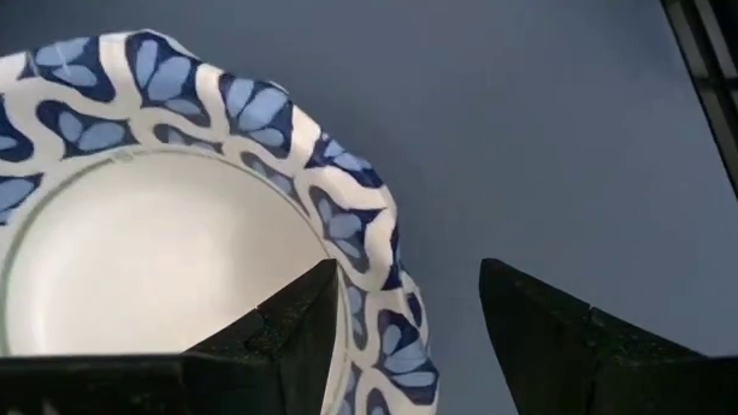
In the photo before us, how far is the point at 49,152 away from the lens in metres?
0.127

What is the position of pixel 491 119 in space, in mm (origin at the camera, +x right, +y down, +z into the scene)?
(60, -43, 189)

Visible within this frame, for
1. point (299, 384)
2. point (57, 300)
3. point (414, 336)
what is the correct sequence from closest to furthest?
point (299, 384)
point (414, 336)
point (57, 300)

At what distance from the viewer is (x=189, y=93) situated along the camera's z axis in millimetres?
104

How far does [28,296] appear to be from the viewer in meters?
0.152

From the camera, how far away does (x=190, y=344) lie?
0.517ft

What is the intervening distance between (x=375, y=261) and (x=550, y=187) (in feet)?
0.417

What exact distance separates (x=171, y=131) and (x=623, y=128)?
20.0cm

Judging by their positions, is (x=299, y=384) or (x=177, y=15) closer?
(x=299, y=384)

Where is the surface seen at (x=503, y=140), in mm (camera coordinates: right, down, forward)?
(66, -33, 189)

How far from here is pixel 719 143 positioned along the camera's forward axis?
0.185 metres

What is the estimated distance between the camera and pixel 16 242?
14.7 cm

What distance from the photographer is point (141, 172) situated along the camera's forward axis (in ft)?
0.484

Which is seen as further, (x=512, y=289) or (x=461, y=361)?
(x=461, y=361)

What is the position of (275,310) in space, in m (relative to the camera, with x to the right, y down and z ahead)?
(-0.018, 0.020, 0.074)

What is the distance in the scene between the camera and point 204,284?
0.524 feet

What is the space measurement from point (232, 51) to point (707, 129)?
0.233m

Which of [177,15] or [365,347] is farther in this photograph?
[177,15]

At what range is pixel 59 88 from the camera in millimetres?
107

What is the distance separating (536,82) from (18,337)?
9.75 inches

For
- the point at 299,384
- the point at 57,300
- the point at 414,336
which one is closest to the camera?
the point at 299,384

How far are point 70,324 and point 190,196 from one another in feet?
0.230

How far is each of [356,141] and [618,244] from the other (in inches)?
5.45
